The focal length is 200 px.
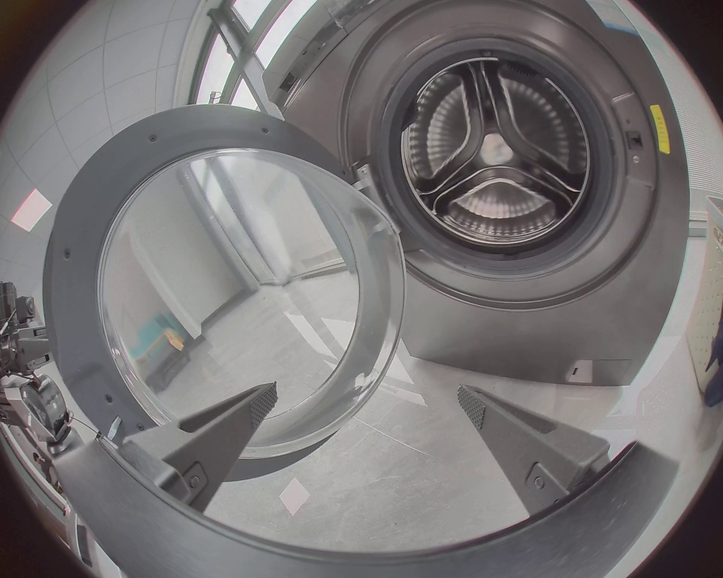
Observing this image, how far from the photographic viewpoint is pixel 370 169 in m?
0.289

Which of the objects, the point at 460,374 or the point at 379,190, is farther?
the point at 460,374

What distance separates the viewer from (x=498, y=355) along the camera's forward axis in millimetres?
358

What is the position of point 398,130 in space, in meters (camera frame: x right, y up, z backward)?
(0.053, 0.229, -0.235)

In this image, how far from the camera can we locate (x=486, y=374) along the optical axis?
0.418 m

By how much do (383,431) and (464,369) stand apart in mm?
266

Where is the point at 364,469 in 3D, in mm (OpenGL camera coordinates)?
(6, -421, -356)

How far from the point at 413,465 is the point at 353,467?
146mm

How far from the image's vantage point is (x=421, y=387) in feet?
1.595

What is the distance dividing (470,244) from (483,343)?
0.698 ft

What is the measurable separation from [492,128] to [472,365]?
573mm

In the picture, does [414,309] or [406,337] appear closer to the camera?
[414,309]

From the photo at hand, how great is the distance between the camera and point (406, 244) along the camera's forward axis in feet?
1.121

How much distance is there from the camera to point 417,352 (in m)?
0.547

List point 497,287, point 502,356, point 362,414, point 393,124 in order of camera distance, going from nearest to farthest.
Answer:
point 393,124 < point 497,287 < point 502,356 < point 362,414

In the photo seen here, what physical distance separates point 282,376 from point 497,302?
2.857ft

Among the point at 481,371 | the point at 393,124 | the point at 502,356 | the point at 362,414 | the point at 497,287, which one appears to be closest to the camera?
the point at 393,124

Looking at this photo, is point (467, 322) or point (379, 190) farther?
point (467, 322)

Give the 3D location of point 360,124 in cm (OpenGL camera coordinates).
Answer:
(-0.3, 25.0, -24.5)

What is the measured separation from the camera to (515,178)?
1.141 feet

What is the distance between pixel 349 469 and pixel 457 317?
0.439 m

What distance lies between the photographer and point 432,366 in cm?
52.6

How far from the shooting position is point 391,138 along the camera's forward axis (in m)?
0.239
